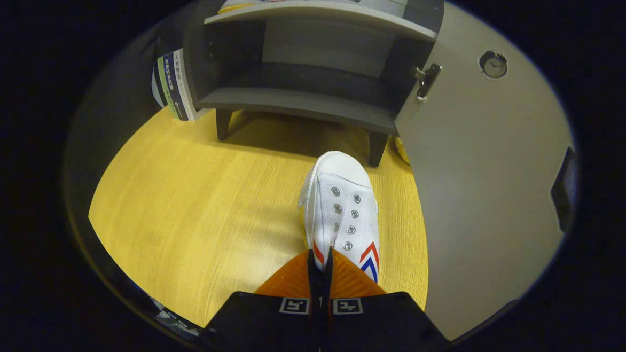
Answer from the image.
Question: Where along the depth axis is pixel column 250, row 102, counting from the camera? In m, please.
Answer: 0.198 meters.

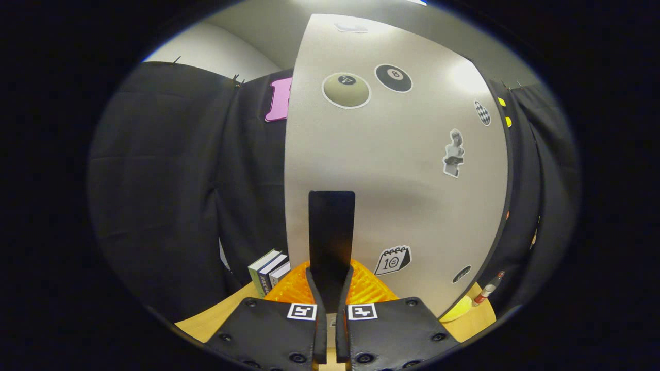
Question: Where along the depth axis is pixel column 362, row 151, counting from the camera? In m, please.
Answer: 0.139 meters.

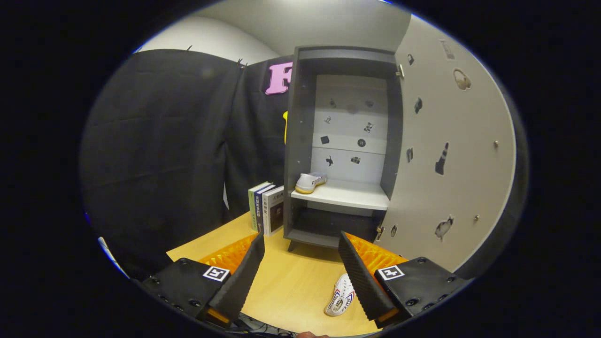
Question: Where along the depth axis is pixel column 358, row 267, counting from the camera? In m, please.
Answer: 0.086 meters.

